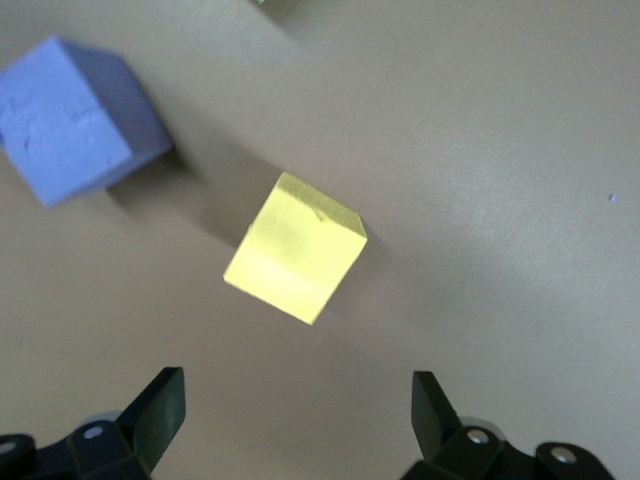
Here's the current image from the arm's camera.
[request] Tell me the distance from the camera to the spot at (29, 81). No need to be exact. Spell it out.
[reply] one hundred eighty-four millimetres
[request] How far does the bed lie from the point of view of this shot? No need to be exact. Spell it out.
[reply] bed not visible
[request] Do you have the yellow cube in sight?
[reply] yes
